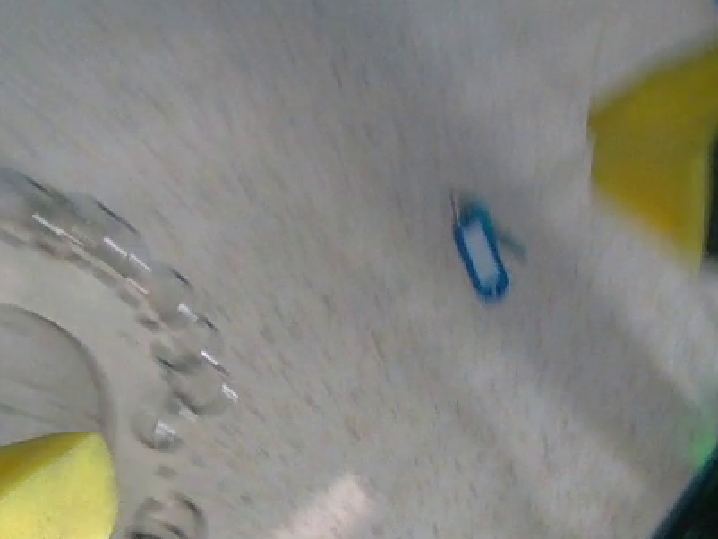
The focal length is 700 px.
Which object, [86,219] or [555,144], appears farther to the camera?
[555,144]

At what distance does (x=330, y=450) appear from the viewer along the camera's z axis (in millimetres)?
311

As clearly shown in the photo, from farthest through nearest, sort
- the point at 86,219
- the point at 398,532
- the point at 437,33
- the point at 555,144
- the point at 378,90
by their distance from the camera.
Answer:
the point at 555,144
the point at 437,33
the point at 378,90
the point at 398,532
the point at 86,219

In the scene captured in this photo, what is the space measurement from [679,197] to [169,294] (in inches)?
7.66

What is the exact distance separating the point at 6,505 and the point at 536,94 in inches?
14.93

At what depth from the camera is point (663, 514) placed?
16.58 inches

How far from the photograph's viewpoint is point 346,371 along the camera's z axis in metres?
0.320

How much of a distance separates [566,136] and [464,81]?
8.4 centimetres

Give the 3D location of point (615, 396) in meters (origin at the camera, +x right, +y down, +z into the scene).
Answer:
(0.154, 0.077, 0.410)

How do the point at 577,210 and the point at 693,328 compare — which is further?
the point at 693,328

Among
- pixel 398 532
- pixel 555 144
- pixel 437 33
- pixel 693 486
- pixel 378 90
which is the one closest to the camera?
pixel 398 532

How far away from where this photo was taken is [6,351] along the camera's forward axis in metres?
0.254

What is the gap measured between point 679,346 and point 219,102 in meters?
0.335

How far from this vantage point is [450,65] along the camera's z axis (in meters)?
0.373

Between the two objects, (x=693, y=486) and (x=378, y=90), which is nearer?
(x=378, y=90)

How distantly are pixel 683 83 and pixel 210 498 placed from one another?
23.3cm

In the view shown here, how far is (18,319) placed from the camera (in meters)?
0.257

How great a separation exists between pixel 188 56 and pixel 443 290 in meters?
0.162

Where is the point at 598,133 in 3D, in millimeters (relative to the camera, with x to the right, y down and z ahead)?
(87, -49, 243)

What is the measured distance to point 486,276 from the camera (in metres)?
0.367

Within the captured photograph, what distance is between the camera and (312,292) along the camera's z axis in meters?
0.315

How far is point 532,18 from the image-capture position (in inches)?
16.22

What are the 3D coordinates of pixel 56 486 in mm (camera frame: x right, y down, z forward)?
(-35, 25, 88)
